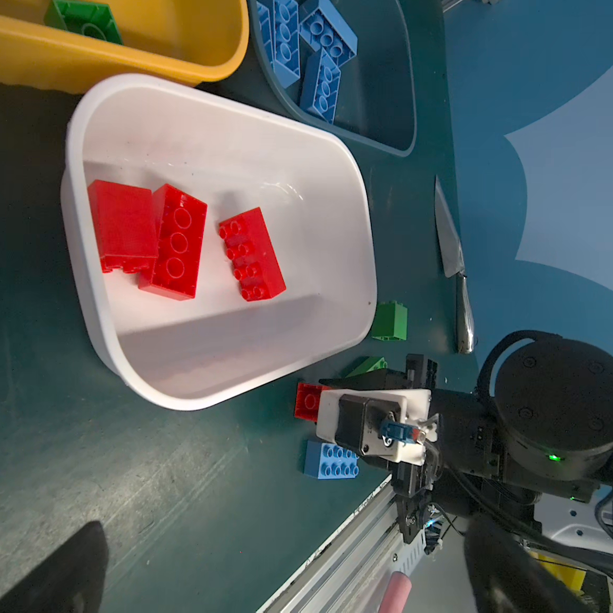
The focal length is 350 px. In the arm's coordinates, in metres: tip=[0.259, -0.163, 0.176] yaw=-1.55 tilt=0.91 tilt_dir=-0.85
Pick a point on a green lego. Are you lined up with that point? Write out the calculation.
Green lego: pixel (80, 17)
Spot straight below the gripper: (84, 434)
Gap right in the picture ≈ -0.016 m
Gap up in the picture ≈ 0.218 m
Picture right, in the arm's axes = (cos(yaw), sin(yaw)) = (cos(-1.55), sin(-1.55)) = (0.021, -1.000)
Picture up, in the arm's axes = (-sin(yaw), cos(yaw)) = (1.000, 0.021)
Move = gap right × picture right + gap up × picture up = -0.016 × (0.021, -1.000) + 0.218 × (1.000, 0.021) = (0.218, 0.021) m
Target = tip + move = (0.259, -0.163) + (0.218, 0.021) = (0.477, -0.142) m
Length of the move = √(0.218² + 0.021²) = 0.219 m
Lined up (within 0.02 m)? 0.219 ≥ 0.02, so no
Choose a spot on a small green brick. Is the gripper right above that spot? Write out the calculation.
Small green brick: pixel (389, 328)
Spot straight below the gripper: (84, 434)
Gap right in the picture ≈ 0.322 m
Gap up in the picture ≈ 0.071 m
Picture right, in the arm's axes = (cos(yaw), sin(yaw)) = (cos(-1.55), sin(-1.55)) = (0.021, -1.000)
Picture up, in the arm's axes = (-sin(yaw), cos(yaw)) = (1.000, 0.021)
Move = gap right × picture right + gap up × picture up = 0.322 × (0.021, -1.000) + 0.071 × (1.000, 0.021) = (0.078, -0.321) m
Target = tip + move = (0.259, -0.163) + (0.078, -0.321) = (0.337, -0.484) m
Length of the move = √(0.078² + (-0.321)²) = 0.330 m
Lined up (within 0.02 m)? 0.330 ≥ 0.02, so no
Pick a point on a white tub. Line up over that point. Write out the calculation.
White tub: pixel (154, 133)
Spot straight below the gripper: (84, 434)
Gap right in the picture ≈ 0.023 m
Gap up in the picture ≈ 0.169 m
Picture right, in the arm's axes = (cos(yaw), sin(yaw)) = (cos(-1.55), sin(-1.55)) = (0.021, -1.000)
Picture up, in the arm's axes = (-sin(yaw), cos(yaw)) = (1.000, 0.021)
Move = gap right × picture right + gap up × picture up = 0.023 × (0.021, -1.000) + 0.169 × (1.000, 0.021) = (0.169, -0.019) m
Target = tip + move = (0.259, -0.163) + (0.169, -0.019) = (0.428, -0.182) m
Length of the move = √(0.169² + (-0.019)²) = 0.170 m
Lined up before moving (within 0.02 m)? 0.170 ≥ 0.02, so no
